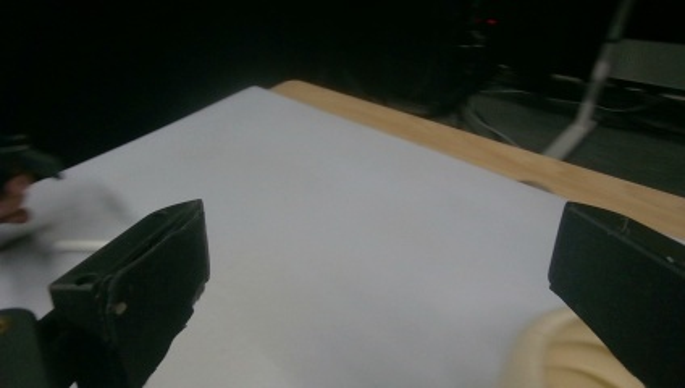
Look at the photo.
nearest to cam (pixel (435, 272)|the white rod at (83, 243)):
pixel (435, 272)
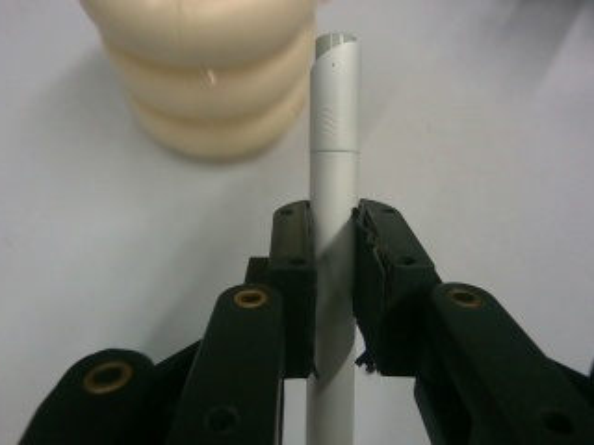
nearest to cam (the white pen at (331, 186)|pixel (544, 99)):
the white pen at (331, 186)
